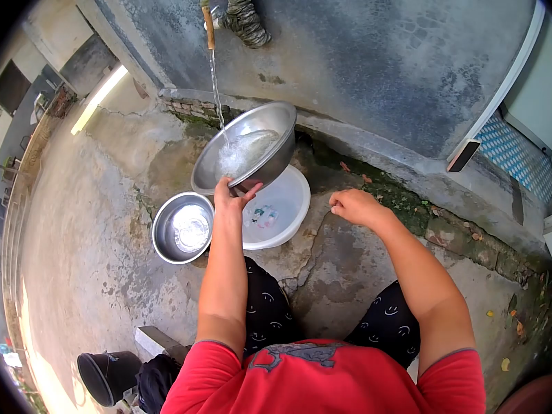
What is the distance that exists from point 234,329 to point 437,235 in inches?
33.70

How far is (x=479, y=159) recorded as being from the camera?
56.3 centimetres

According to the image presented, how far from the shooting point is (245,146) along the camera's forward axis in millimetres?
742

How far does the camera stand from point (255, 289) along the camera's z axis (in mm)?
426

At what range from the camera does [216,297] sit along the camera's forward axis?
343 millimetres

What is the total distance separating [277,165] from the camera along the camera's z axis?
1.826 ft

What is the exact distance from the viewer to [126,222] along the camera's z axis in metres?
1.165

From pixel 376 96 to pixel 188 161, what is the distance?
1.063 m

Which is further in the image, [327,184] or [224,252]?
[327,184]

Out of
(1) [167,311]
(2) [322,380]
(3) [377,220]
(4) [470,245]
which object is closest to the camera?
(2) [322,380]

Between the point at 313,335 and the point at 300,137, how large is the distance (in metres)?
0.893

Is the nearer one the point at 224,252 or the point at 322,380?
the point at 322,380

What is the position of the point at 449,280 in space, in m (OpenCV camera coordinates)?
(0.278, 0.120, 0.245)

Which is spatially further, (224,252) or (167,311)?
(167,311)

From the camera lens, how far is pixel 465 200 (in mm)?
604

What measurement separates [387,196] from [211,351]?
0.842 meters

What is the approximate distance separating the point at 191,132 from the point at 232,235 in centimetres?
112.5

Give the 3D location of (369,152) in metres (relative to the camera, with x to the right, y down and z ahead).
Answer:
(0.365, -0.214, 0.762)

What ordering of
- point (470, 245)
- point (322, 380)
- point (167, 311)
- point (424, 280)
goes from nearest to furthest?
point (322, 380) < point (424, 280) < point (470, 245) < point (167, 311)

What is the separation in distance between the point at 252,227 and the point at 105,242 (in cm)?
113.7

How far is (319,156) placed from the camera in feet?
3.054

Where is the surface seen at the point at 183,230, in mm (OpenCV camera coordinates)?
(-483, 118, 1035)

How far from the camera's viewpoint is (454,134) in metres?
0.479
